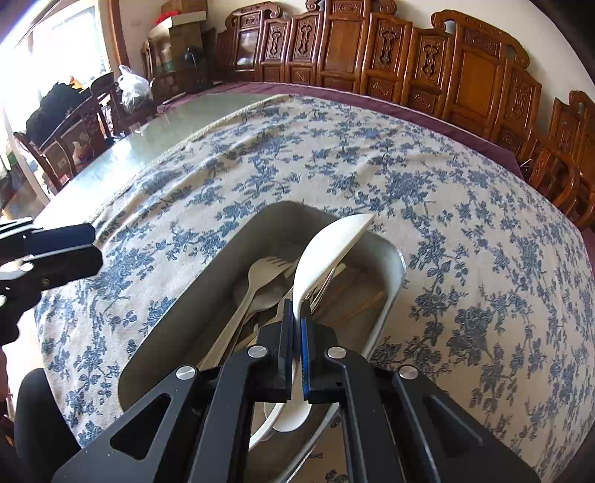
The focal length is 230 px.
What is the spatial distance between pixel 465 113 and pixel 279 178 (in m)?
1.055

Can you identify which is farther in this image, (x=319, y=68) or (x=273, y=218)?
(x=319, y=68)

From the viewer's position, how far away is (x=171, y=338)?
13.9 centimetres

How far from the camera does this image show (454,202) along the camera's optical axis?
265 millimetres

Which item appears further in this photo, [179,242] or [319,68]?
[319,68]

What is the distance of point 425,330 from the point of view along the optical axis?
0.168 meters

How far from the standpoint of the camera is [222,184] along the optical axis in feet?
0.972

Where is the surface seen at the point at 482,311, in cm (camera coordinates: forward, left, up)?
(17.0, -18.9, -6.2)

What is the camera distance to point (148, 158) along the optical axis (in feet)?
1.255

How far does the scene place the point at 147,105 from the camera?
3.759 ft

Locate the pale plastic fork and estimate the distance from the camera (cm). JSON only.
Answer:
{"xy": [260, 274], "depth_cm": 17.9}

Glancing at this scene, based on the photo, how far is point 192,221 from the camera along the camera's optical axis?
0.256 meters

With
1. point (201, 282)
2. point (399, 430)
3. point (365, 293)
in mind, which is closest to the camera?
point (399, 430)

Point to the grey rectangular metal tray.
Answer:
(391, 295)

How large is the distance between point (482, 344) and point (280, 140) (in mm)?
410

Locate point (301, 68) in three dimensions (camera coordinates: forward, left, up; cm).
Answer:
(102.7, -2.8, 106.2)

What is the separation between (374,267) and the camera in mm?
180

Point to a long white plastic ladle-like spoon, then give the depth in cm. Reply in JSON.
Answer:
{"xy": [327, 248], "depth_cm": 11.5}

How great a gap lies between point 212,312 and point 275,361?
0.117 metres

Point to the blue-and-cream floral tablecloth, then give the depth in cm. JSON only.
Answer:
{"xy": [465, 207], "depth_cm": 25.8}

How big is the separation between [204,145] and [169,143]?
129mm
